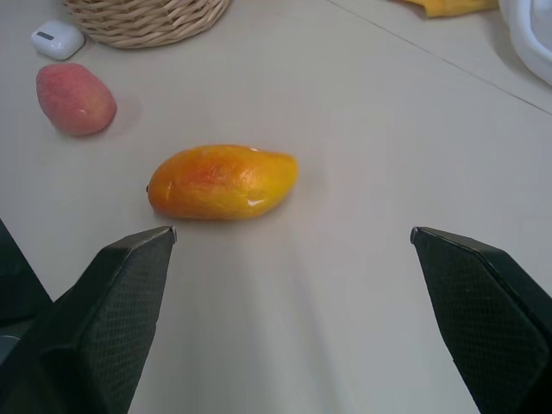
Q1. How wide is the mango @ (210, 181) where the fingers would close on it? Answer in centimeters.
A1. I'd say 5.1 cm.

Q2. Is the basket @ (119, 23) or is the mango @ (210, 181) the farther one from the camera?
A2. Looks like the basket.

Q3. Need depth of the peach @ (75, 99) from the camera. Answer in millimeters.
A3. Depth: 288 mm.

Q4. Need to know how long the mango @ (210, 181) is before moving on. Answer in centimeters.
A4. close to 10.1 cm

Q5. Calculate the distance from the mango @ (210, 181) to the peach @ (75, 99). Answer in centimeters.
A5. 16.2 cm

